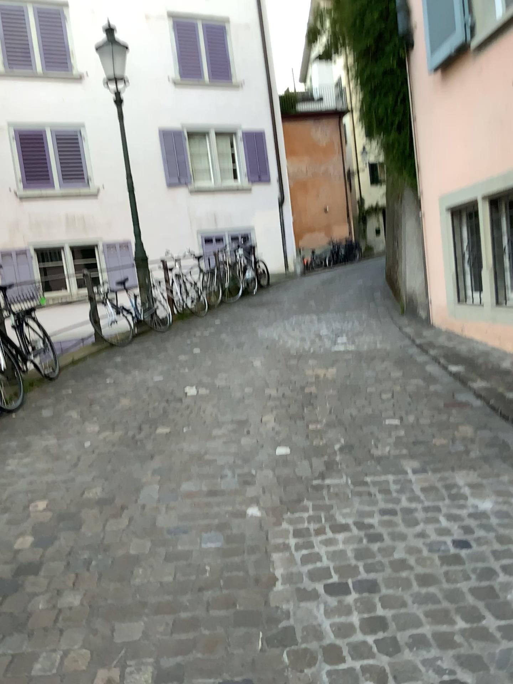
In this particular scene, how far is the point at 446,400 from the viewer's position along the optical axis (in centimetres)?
389

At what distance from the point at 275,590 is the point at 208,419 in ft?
6.53

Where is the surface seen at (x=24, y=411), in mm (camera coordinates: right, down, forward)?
(-1809, 602, 4453)

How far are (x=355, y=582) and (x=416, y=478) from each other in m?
0.89

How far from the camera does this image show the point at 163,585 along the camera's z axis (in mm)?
2139

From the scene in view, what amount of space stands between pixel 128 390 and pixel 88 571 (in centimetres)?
271

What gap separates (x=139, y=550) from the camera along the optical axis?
2.37m

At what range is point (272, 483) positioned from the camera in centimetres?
291

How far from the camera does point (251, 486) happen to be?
114 inches

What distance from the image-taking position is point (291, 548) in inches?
91.1

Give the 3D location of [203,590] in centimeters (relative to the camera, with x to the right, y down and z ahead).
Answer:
(-19, 94, 209)

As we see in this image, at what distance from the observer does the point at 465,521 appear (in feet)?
7.86

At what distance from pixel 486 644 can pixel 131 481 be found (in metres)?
1.91

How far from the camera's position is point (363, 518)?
2.48 meters

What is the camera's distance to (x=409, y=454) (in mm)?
3102

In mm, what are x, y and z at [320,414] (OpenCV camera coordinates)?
(448, 546, 3902)

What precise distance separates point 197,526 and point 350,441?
1.19m

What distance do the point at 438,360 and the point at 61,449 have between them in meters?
3.10
